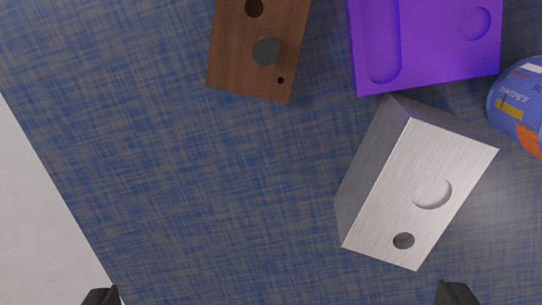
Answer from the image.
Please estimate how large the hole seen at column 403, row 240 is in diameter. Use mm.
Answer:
approx. 18 millimeters
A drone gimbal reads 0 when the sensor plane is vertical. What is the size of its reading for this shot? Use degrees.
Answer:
approx. 66°
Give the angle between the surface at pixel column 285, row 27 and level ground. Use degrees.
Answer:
approx. 0°
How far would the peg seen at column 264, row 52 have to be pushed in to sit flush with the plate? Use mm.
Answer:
approx. 32 millimeters
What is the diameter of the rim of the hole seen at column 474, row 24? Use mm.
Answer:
approx. 25 millimeters
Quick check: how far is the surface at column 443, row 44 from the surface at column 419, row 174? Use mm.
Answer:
approx. 105 millimeters
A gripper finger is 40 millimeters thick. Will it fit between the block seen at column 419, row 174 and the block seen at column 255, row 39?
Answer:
yes
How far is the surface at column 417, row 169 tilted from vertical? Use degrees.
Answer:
approx. 90°
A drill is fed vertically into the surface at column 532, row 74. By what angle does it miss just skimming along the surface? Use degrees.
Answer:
approx. 0°
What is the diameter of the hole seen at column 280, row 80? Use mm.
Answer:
approx. 6 millimeters
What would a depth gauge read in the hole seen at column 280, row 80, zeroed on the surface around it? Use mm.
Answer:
approx. 12 millimeters
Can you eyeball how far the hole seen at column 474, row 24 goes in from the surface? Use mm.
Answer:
approx. 5 millimeters
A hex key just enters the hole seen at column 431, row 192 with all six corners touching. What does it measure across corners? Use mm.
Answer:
approx. 31 millimeters
